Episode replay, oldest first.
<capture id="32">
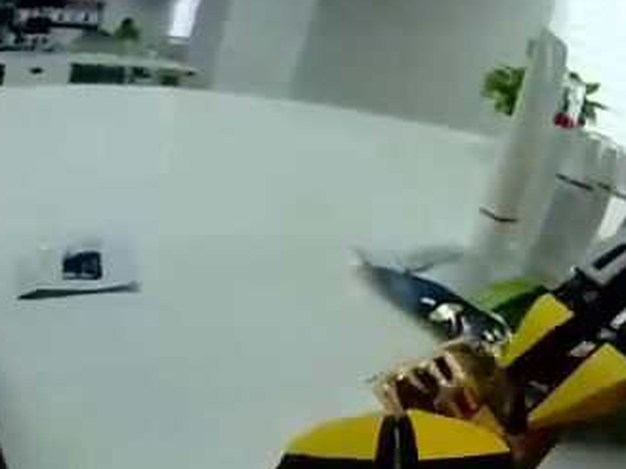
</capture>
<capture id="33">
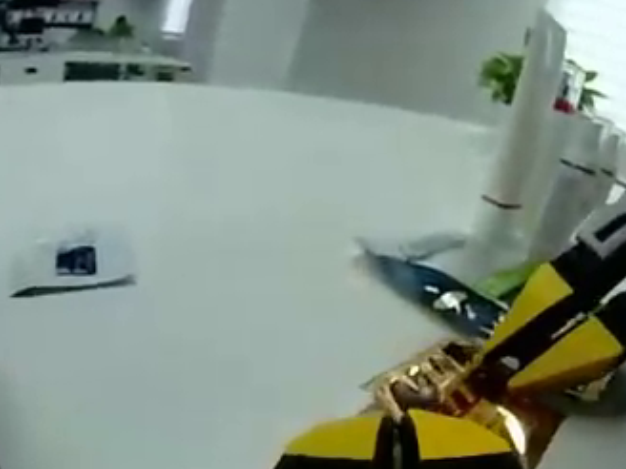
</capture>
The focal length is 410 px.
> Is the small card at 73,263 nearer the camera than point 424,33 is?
yes
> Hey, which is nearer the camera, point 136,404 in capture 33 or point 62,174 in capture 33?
Of point 136,404 in capture 33 and point 62,174 in capture 33, the camera is closer to point 136,404 in capture 33.
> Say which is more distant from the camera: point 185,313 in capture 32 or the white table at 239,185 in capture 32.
As for point 185,313 in capture 32 and the white table at 239,185 in capture 32, the farther away is the white table at 239,185 in capture 32.
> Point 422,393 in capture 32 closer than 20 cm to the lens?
yes
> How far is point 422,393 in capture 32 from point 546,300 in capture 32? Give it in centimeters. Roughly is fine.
Taking depth into account, point 422,393 in capture 32 and point 546,300 in capture 32 are 8 cm apart.
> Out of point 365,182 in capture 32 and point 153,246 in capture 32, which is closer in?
Weighing point 365,182 in capture 32 against point 153,246 in capture 32 for camera distance, the nearer is point 153,246 in capture 32.
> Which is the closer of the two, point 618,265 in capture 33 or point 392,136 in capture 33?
Depth-wise, of point 618,265 in capture 33 and point 392,136 in capture 33, the nearer is point 618,265 in capture 33.
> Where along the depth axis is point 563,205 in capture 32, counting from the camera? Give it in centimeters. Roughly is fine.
The camera is separated from point 563,205 in capture 32 by 25 cm.
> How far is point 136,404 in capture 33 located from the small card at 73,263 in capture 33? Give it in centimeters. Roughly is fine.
The real-world distance between point 136,404 in capture 33 and the small card at 73,263 in capture 33 is approximately 10 cm.
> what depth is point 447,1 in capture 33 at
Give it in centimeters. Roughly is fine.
The estimated depth of point 447,1 in capture 33 from the camera is 261 cm.
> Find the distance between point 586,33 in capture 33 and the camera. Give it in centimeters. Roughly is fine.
In camera coordinates, point 586,33 in capture 33 has a depth of 191 cm.
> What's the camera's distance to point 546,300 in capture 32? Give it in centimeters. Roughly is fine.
The camera is separated from point 546,300 in capture 32 by 17 cm.
